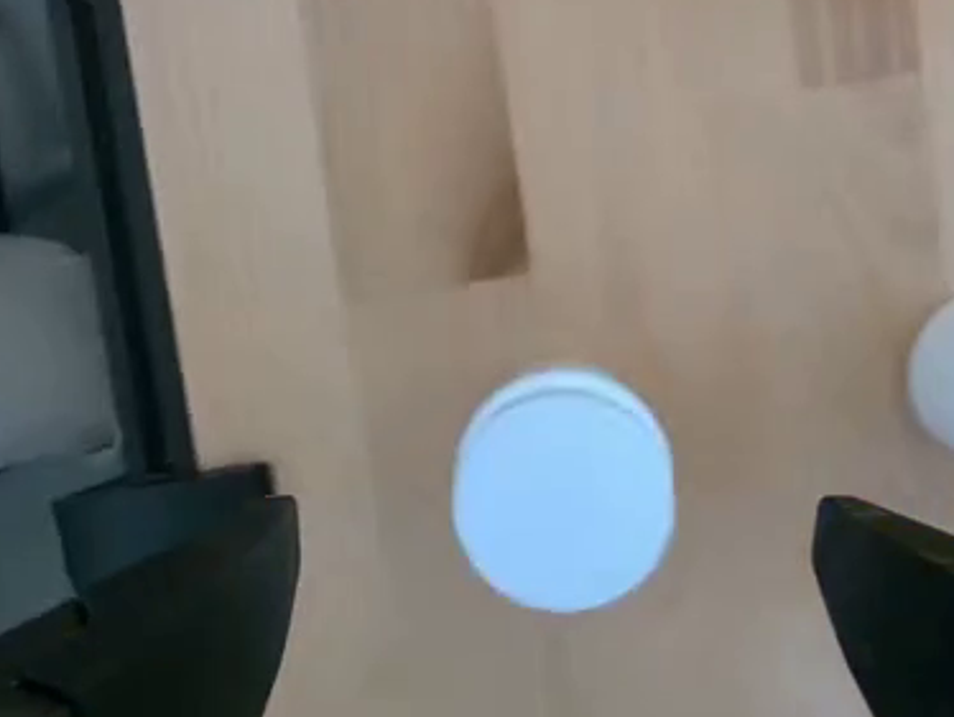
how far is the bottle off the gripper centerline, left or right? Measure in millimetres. Right: 4 millimeters.
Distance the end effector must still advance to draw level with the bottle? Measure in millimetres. 20 millimeters.
